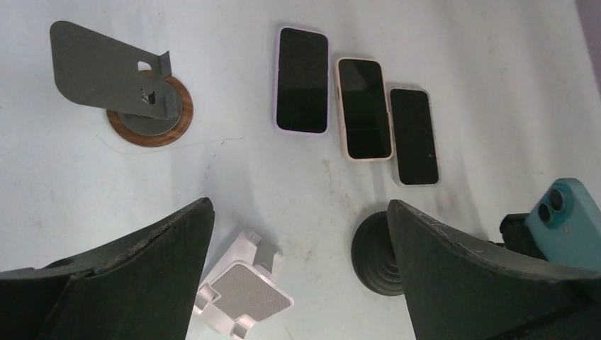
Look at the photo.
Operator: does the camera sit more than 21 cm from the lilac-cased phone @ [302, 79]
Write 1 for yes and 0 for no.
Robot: 1
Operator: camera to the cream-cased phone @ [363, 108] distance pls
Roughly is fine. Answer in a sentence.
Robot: The cream-cased phone @ [363, 108] has a depth from the camera of 43 cm.
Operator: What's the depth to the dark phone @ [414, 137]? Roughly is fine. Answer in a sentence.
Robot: In camera coordinates, the dark phone @ [414, 137] has a depth of 45 cm.
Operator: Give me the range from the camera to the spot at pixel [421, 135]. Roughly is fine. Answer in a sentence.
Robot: From the lens, the spot at pixel [421, 135] is about 45 cm away.
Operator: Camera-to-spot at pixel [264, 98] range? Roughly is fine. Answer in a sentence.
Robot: The picture puts the spot at pixel [264, 98] at a depth of 40 cm.
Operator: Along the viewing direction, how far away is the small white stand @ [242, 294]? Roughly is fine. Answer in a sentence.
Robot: The estimated depth of the small white stand @ [242, 294] from the camera is 28 cm.
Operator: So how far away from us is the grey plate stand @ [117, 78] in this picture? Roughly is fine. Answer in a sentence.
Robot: The camera sees the grey plate stand @ [117, 78] at a depth of 27 cm.
